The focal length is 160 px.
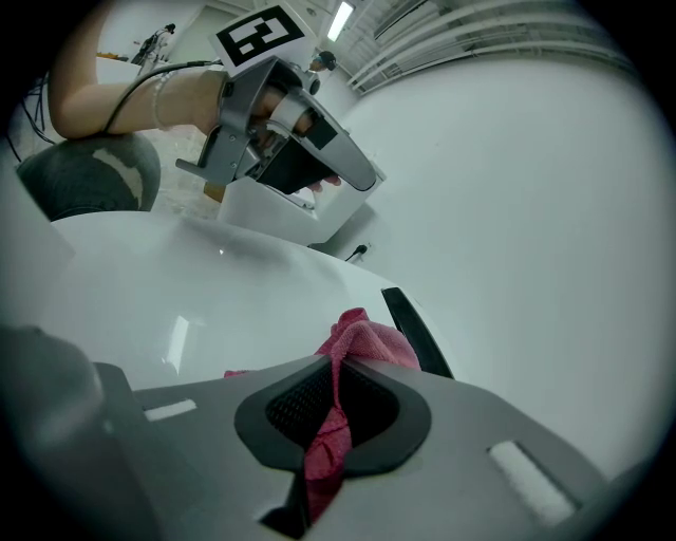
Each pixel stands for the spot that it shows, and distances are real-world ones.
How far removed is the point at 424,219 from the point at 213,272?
0.61 metres

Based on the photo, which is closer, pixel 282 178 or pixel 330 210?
pixel 282 178

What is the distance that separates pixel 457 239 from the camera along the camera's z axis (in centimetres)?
40.2

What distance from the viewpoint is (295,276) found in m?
0.18

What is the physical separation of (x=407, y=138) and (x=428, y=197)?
583 mm

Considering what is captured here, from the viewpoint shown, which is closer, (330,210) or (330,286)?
(330,286)

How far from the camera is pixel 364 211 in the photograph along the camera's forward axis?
0.79 metres

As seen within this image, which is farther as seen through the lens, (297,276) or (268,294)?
(297,276)

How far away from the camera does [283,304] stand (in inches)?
5.67

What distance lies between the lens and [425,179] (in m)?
0.57

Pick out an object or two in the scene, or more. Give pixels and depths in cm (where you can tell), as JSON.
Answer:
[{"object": "lid", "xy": [211, 306], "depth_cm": 10.2}, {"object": "pink cloth", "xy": [369, 339]}]

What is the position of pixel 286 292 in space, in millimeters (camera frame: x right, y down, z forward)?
(-52, 21, 157)

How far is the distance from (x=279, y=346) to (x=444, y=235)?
1.742 ft

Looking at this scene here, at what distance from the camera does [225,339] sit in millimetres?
94

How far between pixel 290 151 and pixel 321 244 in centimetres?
86.0

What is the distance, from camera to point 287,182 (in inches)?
6.23

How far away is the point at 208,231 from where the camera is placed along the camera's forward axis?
0.464 feet

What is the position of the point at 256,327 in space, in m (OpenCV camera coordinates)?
(-0.065, 0.044, 0.115)
